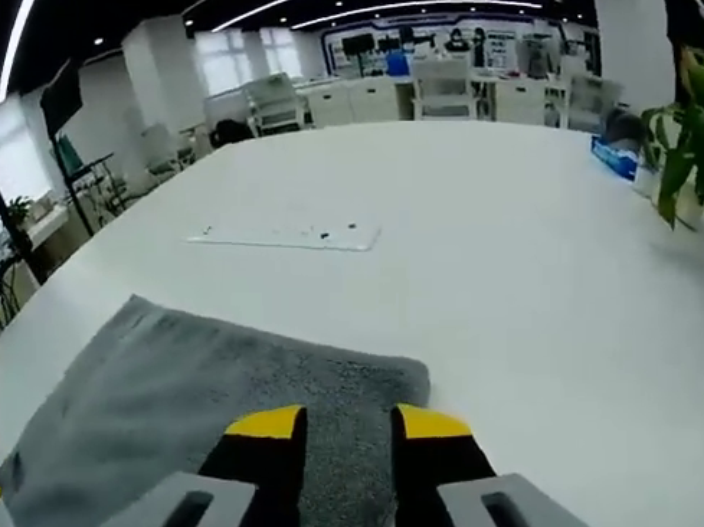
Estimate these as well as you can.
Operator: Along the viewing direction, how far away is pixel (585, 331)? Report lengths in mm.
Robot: 183 millimetres.
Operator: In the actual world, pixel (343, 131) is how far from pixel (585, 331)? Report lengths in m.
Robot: 0.753 metres.
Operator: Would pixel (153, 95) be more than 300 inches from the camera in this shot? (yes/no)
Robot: No.
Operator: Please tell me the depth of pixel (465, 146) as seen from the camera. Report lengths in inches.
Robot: 21.6 inches.
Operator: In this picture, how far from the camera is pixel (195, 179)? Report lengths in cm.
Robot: 71.6 centimetres.
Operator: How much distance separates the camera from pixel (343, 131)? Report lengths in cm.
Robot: 78.1 centimetres.
